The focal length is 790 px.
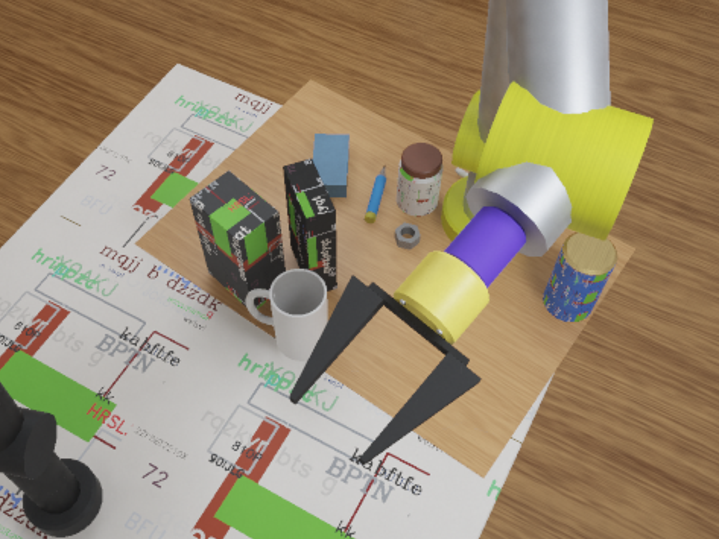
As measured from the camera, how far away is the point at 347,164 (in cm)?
116.9

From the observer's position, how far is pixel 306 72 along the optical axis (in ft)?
7.27

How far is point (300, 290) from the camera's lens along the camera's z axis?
1002 millimetres

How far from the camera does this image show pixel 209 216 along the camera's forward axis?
944 mm

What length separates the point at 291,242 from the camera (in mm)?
1101

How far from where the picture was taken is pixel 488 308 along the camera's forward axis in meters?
1.07

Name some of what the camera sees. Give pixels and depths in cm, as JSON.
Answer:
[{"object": "block", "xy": [332, 161], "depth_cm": 117.2}, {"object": "marker", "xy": [376, 196], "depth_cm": 115.2}, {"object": "can", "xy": [579, 277], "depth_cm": 96.9}, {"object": "box", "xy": [310, 220], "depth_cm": 93.6}]

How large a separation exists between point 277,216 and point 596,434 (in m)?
0.98

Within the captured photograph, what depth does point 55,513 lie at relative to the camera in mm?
872

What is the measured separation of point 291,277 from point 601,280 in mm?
377

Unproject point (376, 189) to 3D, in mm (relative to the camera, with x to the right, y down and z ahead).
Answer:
(24, -117, 1160)

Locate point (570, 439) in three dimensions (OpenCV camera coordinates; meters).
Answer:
(0.430, 0.347, 1.630)

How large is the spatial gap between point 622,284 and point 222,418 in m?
1.17

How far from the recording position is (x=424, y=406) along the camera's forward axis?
1.855 ft

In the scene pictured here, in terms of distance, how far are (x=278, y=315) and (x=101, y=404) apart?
26.0cm
